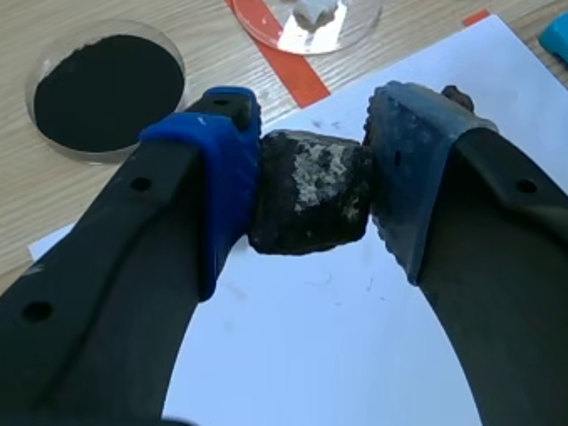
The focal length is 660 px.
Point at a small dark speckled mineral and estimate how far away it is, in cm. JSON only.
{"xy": [315, 178], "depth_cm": 12.8}
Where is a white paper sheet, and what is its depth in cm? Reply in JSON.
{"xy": [320, 381], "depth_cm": 28.7}
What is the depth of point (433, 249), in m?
0.118
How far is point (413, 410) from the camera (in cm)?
28.1
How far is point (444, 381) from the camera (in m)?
0.286
